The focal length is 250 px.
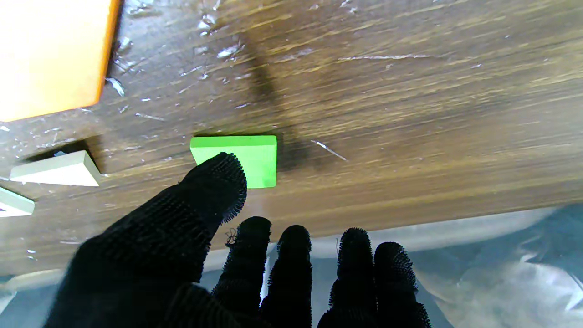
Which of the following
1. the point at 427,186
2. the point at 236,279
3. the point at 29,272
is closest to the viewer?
the point at 236,279

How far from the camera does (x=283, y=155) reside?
16.1cm

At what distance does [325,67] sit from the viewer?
103mm

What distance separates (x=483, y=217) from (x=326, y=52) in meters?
0.354

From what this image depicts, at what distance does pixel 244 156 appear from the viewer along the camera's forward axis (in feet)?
0.472

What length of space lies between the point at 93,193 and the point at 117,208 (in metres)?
0.033

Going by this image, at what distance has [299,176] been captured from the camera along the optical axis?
7.47 inches

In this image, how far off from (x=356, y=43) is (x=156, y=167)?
0.141 metres

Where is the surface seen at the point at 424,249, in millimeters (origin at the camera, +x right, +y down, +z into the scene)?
(199, 107, 352)

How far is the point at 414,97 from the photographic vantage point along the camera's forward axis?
121 millimetres

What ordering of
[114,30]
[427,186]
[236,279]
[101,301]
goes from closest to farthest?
[101,301] → [114,30] → [236,279] → [427,186]

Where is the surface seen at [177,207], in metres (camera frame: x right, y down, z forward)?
(-0.029, 0.009, 0.067)

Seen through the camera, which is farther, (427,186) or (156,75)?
(427,186)

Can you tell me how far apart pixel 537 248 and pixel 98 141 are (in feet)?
1.573

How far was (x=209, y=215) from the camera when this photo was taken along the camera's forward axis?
73mm

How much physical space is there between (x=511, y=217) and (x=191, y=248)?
414mm

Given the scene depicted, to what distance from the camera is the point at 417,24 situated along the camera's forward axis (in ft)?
0.290

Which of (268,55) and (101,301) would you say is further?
(268,55)

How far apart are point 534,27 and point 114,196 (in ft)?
0.882

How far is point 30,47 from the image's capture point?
0.076 meters

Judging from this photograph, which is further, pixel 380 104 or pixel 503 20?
pixel 380 104

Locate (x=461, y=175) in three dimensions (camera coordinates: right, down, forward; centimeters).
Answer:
(14.4, 0.1, 20.2)

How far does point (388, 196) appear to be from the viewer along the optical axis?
0.234 m
